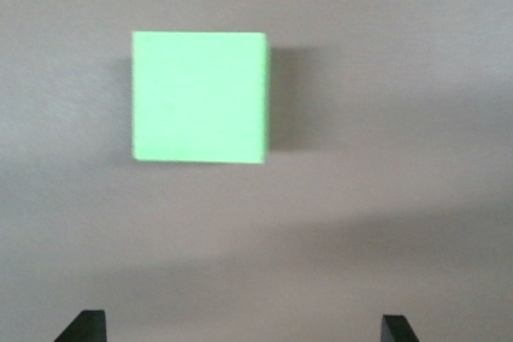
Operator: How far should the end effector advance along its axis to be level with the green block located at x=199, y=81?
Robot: 6.2 centimetres
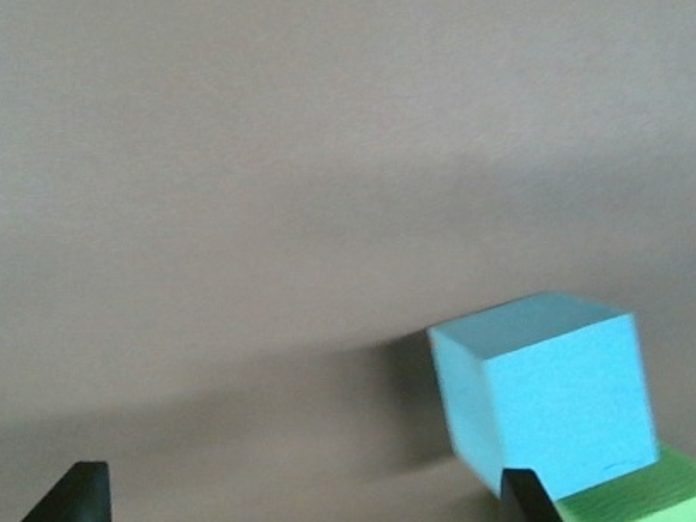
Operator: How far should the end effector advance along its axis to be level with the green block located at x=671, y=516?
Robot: 8.2 centimetres
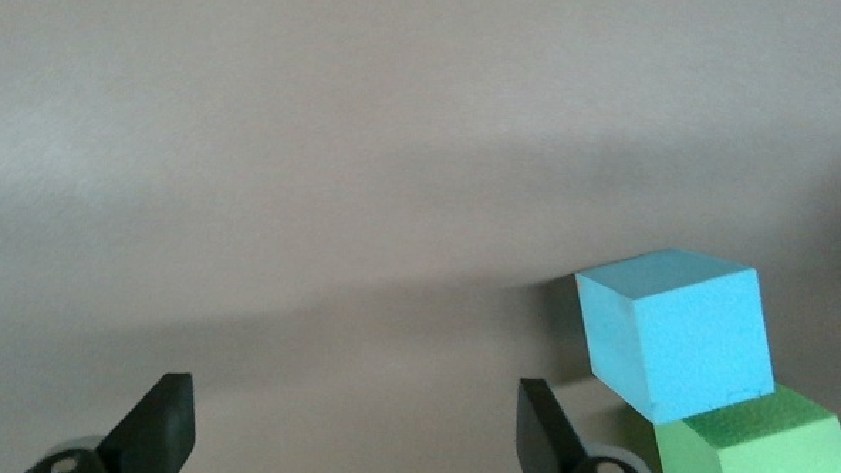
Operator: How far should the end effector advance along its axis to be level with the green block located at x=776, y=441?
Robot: 8.1 centimetres
